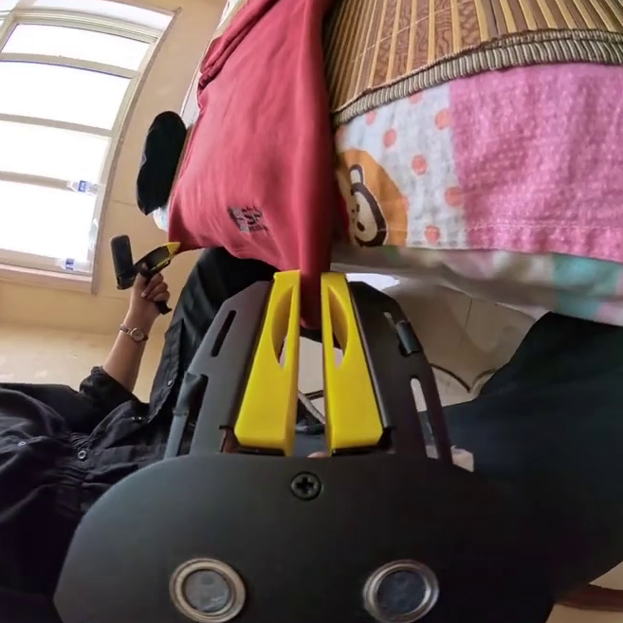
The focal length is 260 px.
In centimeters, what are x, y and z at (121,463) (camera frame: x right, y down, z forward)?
(-23.4, 19.8, 25.5)

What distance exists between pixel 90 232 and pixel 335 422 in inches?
79.19

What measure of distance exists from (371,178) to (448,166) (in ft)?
0.155

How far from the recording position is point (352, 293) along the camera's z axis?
0.105 m

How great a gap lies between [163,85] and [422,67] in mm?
2054

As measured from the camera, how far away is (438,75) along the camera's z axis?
8.1 centimetres

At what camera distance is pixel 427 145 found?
0.326 feet

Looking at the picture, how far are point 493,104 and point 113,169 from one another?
1928mm

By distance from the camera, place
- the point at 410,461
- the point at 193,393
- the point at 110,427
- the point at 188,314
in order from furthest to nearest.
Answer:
the point at 188,314 → the point at 110,427 → the point at 193,393 → the point at 410,461

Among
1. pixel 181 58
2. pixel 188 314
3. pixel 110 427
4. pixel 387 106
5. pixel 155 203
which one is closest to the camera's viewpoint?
pixel 387 106

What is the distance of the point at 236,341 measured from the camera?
0.085 meters

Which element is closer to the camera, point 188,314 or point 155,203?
point 188,314

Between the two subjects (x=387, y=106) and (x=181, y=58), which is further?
(x=181, y=58)

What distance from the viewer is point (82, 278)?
132.4 cm

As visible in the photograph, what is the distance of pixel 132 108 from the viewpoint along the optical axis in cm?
114.0

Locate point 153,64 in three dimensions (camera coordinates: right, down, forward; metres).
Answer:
(-1.087, -1.631, 1.081)

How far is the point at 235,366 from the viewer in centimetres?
7.8

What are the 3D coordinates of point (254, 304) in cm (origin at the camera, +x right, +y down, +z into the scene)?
(-2.1, -0.2, 9.8)

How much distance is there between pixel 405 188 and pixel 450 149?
0.031m

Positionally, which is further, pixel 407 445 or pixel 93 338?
pixel 93 338

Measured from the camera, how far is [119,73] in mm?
1085

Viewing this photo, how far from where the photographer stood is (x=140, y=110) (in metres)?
1.178

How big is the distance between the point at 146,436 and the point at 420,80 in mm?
489
